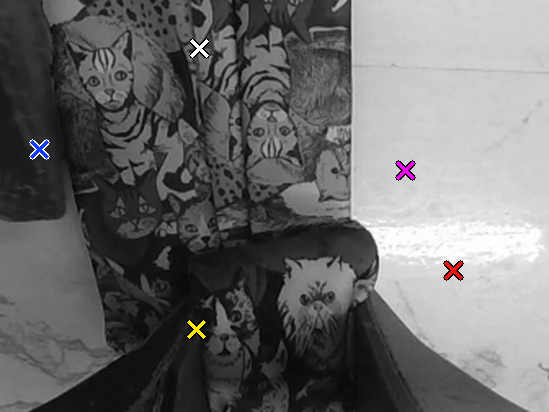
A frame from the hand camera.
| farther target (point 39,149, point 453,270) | point 453,270 |
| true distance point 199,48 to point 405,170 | 5.7 centimeters |
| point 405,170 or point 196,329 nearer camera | point 196,329 |
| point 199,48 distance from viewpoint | 13.8 centimeters |
